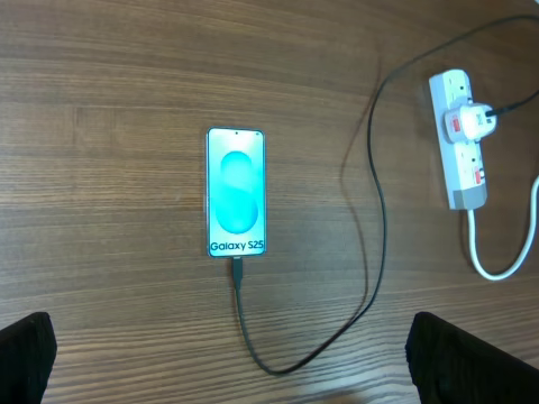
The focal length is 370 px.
Input: How far apart are the fingertips and the phone at pixel <235, 145>? Say it as you would aloud.
Output: Thirty-four centimetres
